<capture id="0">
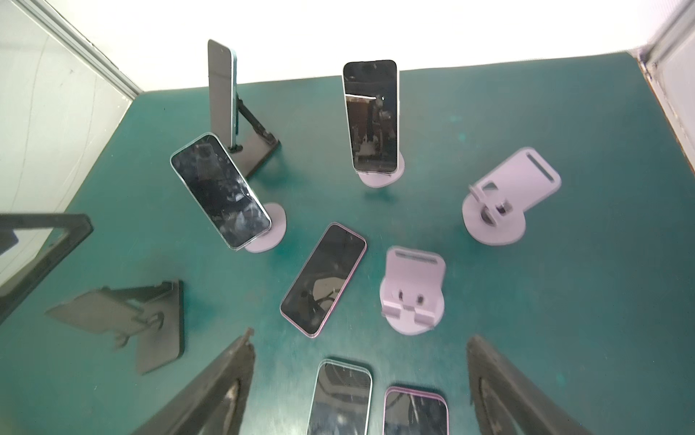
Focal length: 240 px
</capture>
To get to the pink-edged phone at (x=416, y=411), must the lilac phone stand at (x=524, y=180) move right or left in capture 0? Left
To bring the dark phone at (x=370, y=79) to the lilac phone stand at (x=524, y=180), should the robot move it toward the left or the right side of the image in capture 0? Right
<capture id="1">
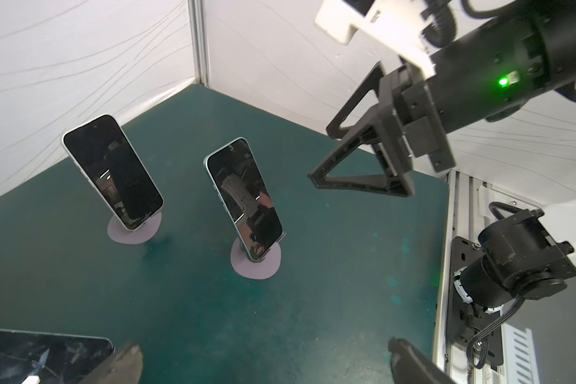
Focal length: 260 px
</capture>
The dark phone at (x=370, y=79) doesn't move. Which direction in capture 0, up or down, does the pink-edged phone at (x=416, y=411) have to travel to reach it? Up
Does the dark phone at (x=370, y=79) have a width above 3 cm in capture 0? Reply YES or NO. YES
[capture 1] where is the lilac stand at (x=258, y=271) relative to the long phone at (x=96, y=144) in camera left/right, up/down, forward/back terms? Right 20.5 cm; down 16.8 cm; forward 7.9 cm
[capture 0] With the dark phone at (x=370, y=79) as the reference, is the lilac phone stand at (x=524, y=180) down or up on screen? Down
